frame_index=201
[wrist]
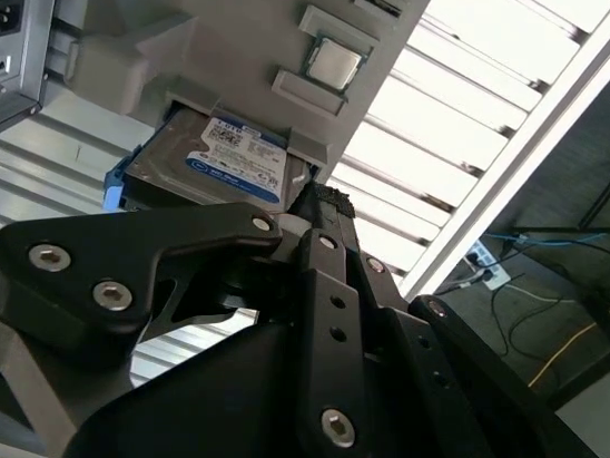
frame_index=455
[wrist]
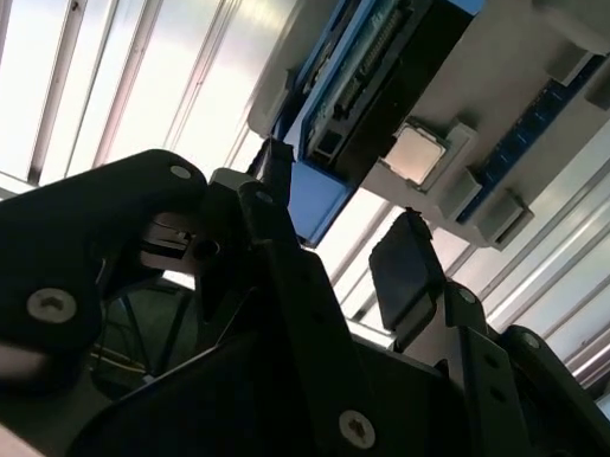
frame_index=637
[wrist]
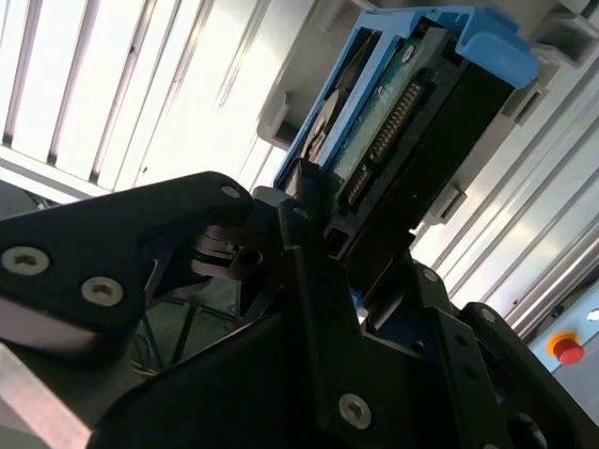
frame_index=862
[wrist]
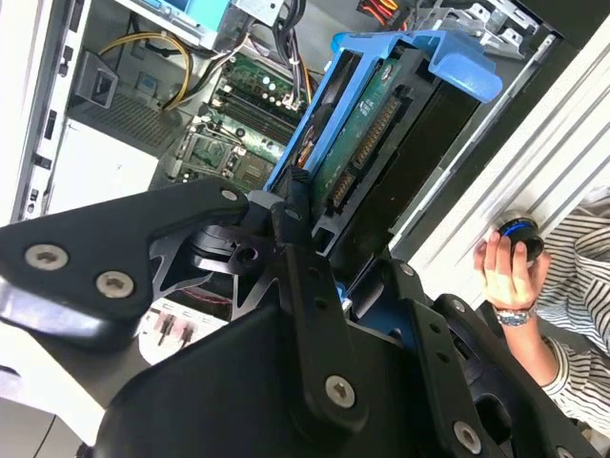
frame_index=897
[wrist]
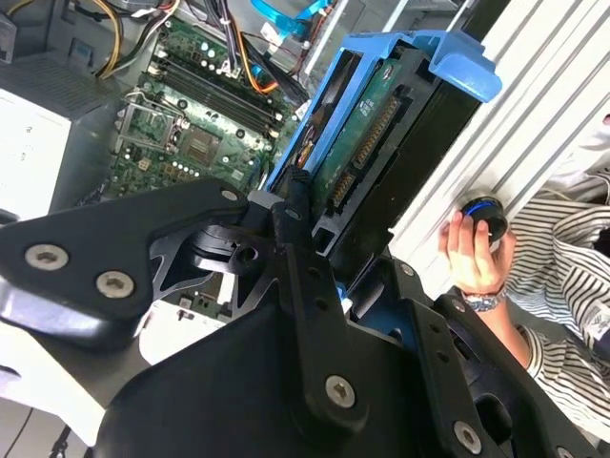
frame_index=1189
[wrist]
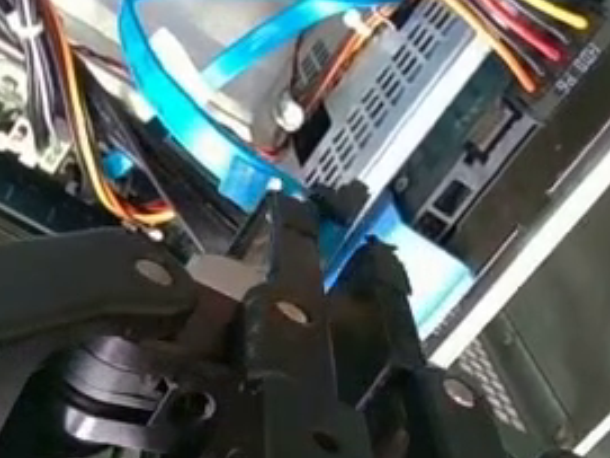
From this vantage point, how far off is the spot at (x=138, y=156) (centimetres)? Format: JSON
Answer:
{"value_cm": 26.9}
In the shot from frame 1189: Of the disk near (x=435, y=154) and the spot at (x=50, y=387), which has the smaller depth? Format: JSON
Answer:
{"value": "spot at (x=50, y=387)"}
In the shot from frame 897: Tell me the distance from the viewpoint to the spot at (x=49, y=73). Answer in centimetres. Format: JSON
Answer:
{"value_cm": 36.8}
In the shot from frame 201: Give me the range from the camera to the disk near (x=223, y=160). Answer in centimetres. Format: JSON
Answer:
{"value_cm": 27.3}
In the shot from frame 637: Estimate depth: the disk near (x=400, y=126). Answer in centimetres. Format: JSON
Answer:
{"value_cm": 11.7}
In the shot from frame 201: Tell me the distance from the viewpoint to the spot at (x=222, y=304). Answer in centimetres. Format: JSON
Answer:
{"value_cm": 10.6}
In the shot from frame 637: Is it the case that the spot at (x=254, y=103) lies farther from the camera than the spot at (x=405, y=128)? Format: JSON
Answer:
{"value": true}
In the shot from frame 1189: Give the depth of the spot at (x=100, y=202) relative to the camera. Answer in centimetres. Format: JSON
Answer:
{"value_cm": 29.2}
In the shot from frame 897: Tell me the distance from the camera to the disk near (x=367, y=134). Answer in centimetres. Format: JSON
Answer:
{"value_cm": 12.1}
